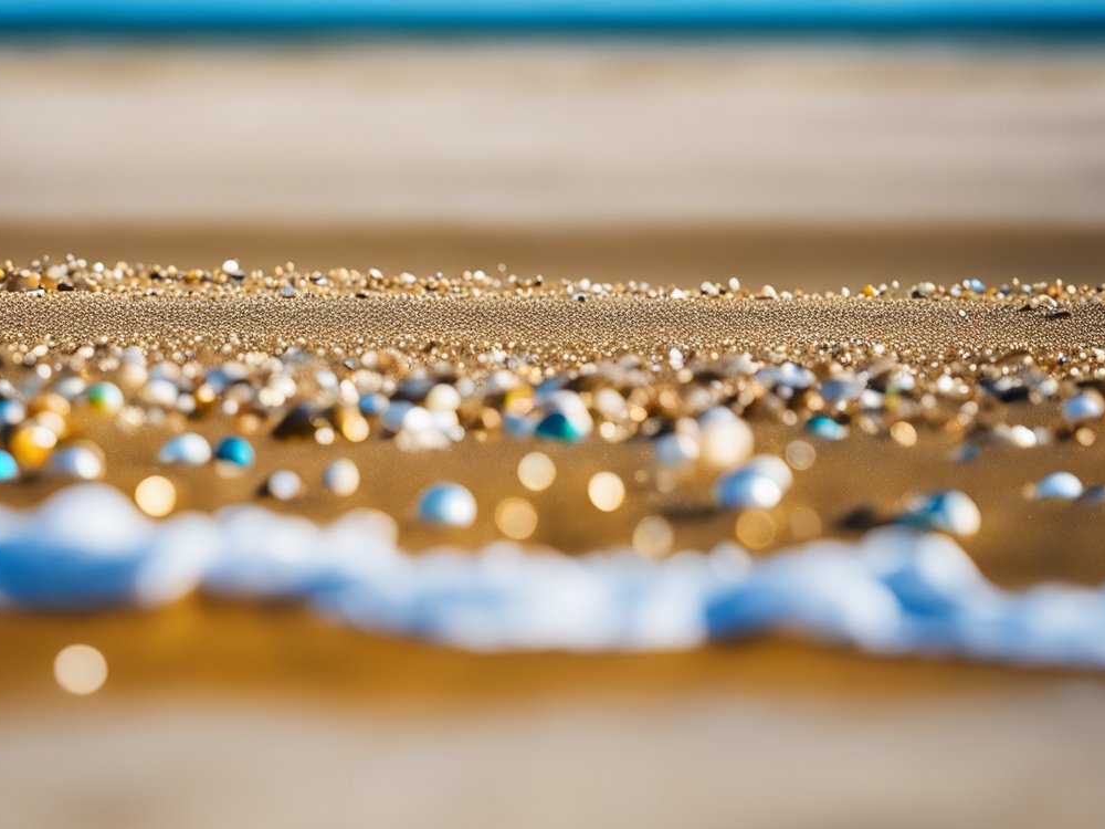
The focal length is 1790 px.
Q: Need depth of the surface at column 851, row 756 from the camera. Use inches. Leave out the unit.
A: 8.0
Q: Need depth of the pebble at column 943, row 514 from the camera. Use inches. Leave out the unit.
A: 10.3
Q: Need depth of the surface at column 719, row 727 from the camera. Use inches. Leave out the unit.
A: 8.2
Q: Need depth of the surface at column 621, row 630 from the camera. Use inches. Leave out the unit.
A: 8.8
Q: Need depth of the surface at column 895, row 766 from the camera. Use inches. Leave out the unit.
A: 8.0
